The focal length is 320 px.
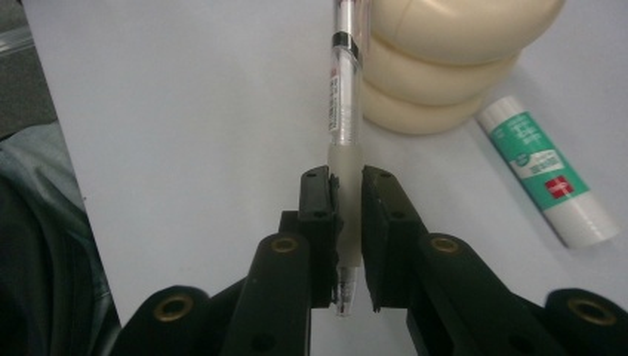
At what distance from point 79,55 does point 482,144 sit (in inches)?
11.56

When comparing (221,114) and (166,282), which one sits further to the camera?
(221,114)

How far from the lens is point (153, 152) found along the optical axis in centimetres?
20.6

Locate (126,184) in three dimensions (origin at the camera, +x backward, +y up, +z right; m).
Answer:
(-0.198, -0.004, -0.115)

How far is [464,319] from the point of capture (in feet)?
0.17

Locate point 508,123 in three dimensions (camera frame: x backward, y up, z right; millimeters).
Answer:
(-196, 33, 119)

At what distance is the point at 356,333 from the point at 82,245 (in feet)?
0.78

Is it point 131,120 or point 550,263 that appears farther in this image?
point 131,120

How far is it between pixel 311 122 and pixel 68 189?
0.754ft

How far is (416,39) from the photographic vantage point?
0.456 feet

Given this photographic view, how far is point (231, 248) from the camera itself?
18.4cm

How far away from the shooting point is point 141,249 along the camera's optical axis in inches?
7.20

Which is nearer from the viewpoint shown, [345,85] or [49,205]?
[345,85]

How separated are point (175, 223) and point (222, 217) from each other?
0.091 ft

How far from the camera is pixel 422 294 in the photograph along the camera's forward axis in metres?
0.07

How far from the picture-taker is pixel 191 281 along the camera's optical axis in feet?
0.58

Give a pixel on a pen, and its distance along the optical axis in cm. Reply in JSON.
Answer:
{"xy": [344, 89], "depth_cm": 9.8}

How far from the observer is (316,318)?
17.1 centimetres
